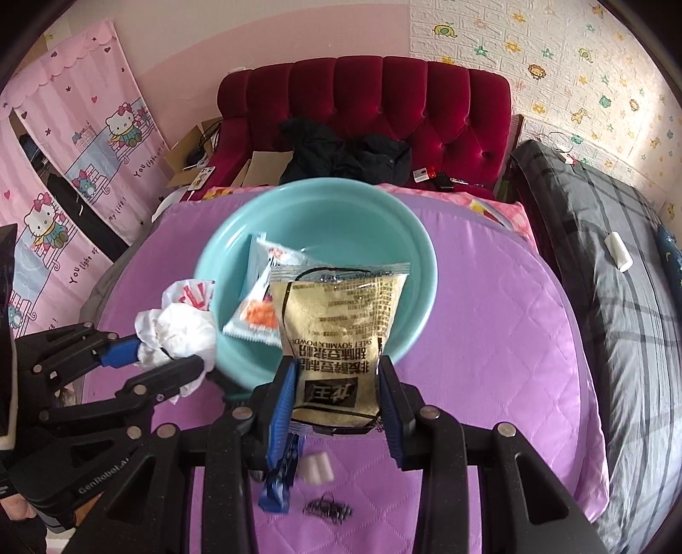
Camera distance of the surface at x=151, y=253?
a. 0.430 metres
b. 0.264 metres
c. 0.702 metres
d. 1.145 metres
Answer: a.
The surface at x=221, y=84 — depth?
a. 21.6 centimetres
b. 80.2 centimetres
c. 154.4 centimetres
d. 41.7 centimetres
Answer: b.
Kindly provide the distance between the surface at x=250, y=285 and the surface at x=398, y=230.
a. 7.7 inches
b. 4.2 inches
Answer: a.
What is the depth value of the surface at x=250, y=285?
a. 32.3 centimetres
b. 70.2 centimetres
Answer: a.
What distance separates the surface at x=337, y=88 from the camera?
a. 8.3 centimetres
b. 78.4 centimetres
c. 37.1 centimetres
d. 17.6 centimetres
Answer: b.
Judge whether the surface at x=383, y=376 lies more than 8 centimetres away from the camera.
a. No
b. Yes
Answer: b.
